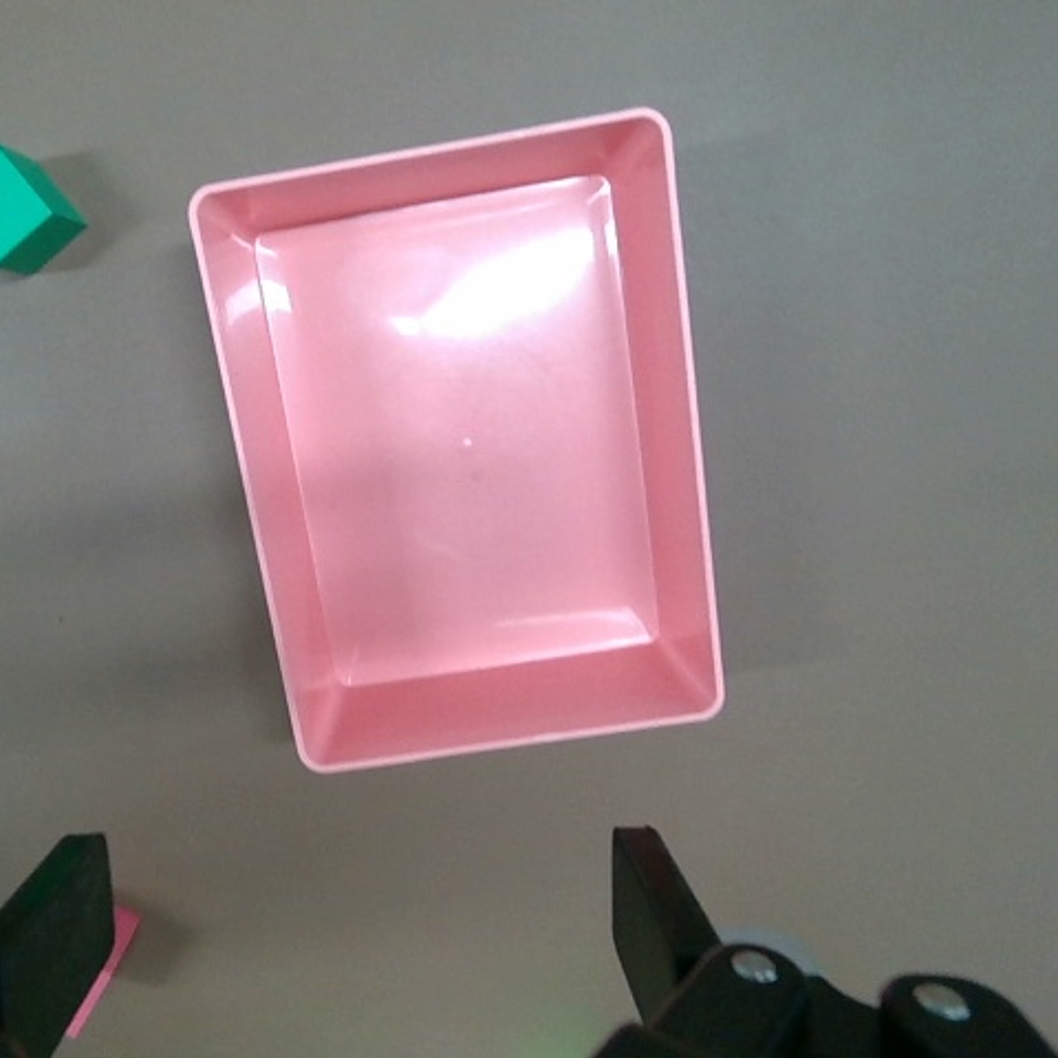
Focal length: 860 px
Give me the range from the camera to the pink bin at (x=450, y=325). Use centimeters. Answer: The depth is 52.7cm.
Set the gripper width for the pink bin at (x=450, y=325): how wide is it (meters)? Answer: 0.242m
